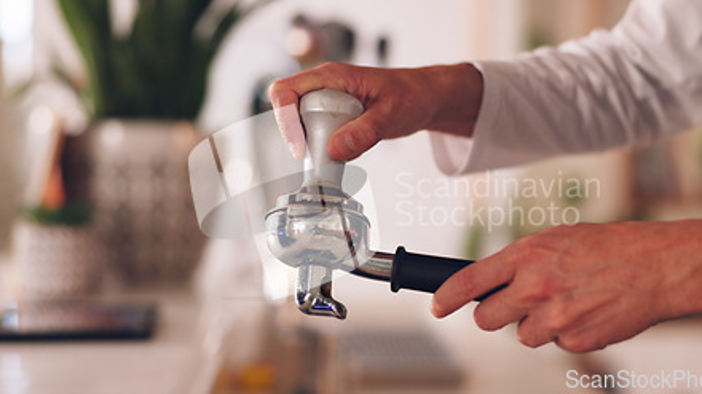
Checking: how far is the tamper handle near column 321, row 130 from my camera right now? Measure in centimetres. Digits only. Answer: 66.9
Please determine whether the shirt cuff near column 474, row 145 is closer to the camera than the black portafilter handle near column 426, row 271. Answer: No.
How much distance separates the camera from the plant pot near column 141, row 198? Measure in centimetres. Digits only. Answer: 147.0
